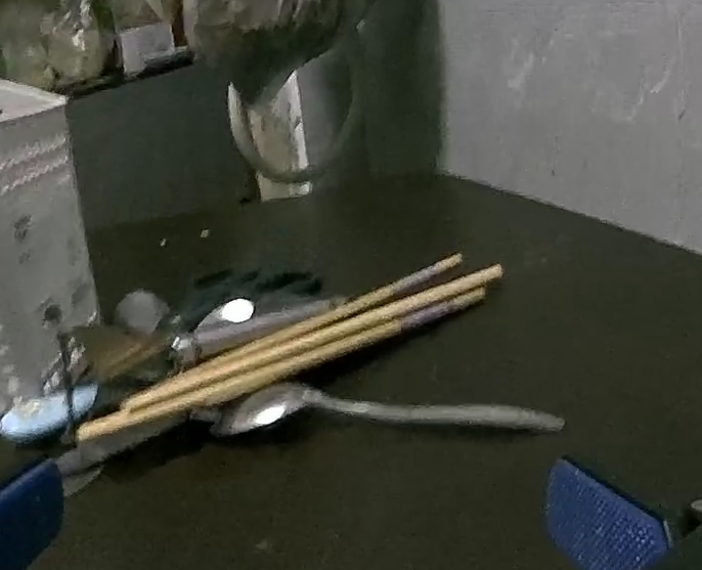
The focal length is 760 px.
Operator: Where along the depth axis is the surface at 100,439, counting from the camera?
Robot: That's 283 millimeters.
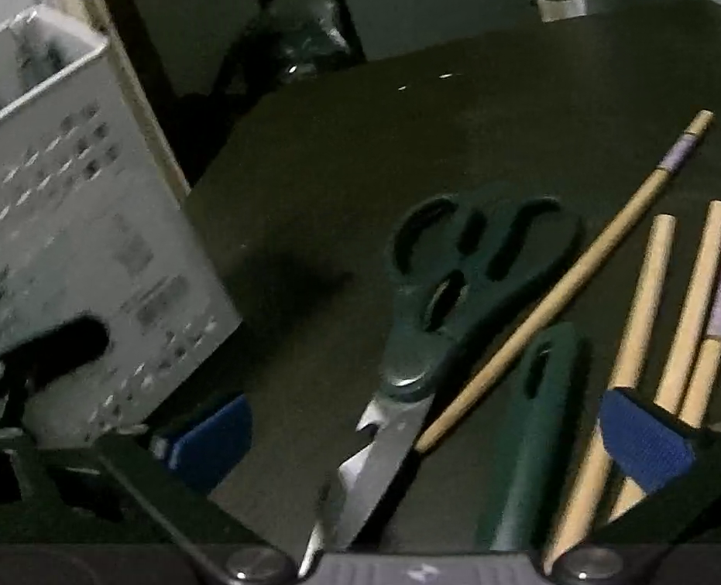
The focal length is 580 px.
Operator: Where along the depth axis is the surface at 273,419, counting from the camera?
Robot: That's 220 millimeters.
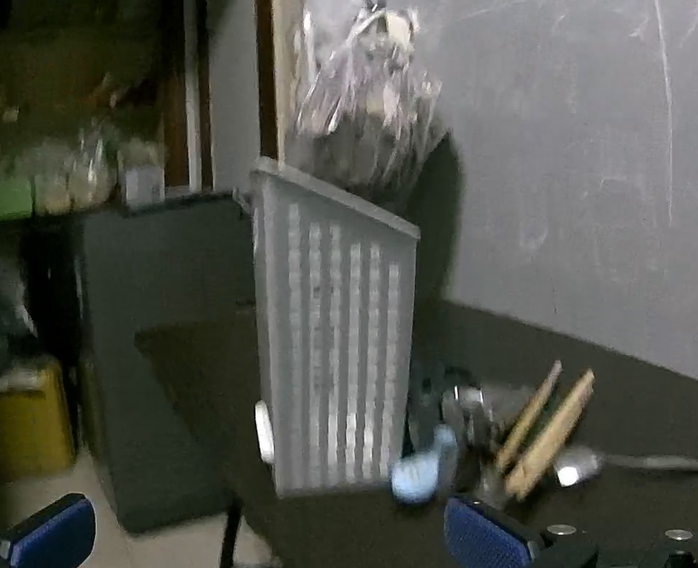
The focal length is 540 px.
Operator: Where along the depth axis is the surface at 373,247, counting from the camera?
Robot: That's 272 millimeters.
